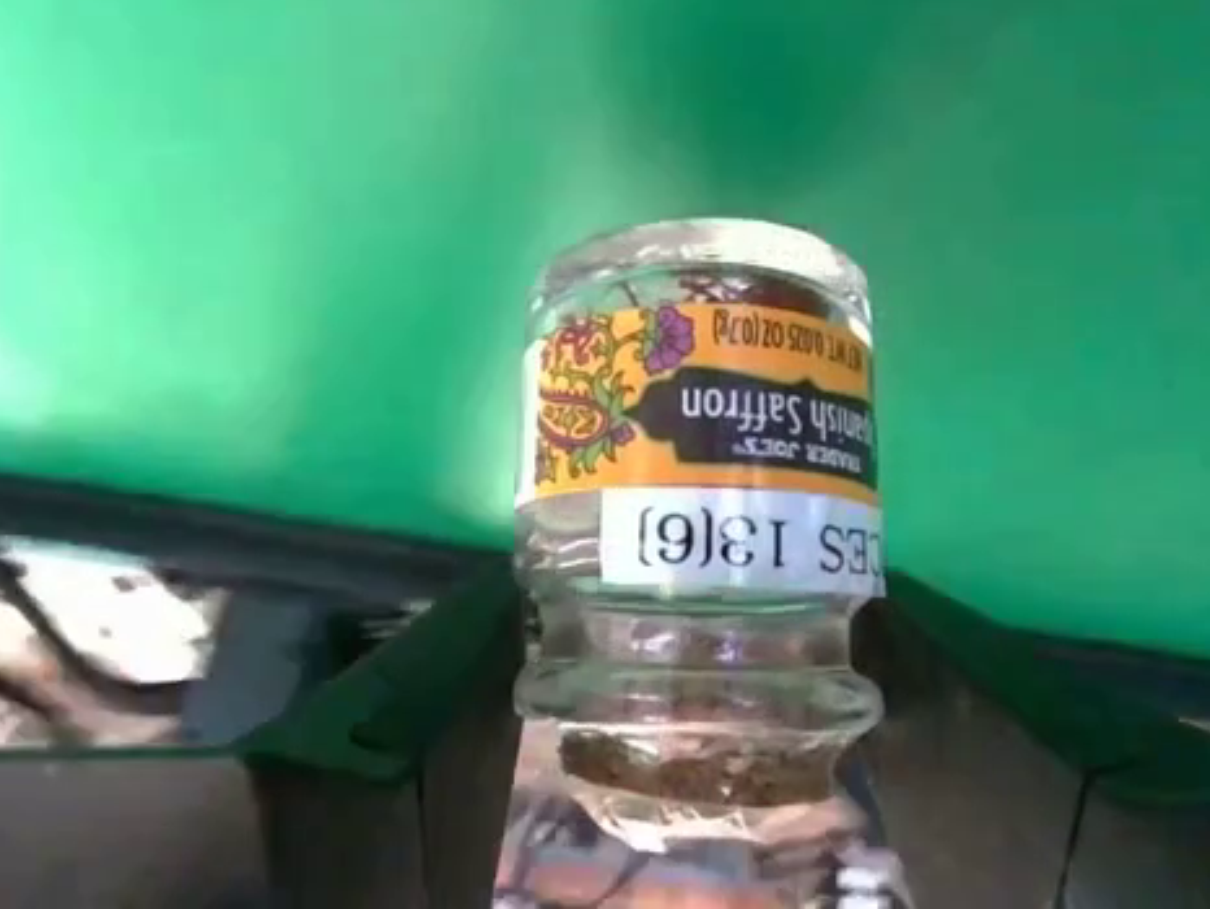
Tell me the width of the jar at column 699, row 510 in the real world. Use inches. 1.5
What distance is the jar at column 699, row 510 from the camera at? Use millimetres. 83
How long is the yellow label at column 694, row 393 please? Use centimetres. 3.8
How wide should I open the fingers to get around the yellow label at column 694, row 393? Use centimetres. 1.9
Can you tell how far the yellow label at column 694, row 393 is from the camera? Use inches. 3.4
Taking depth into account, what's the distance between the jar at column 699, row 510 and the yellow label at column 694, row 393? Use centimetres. 1.2
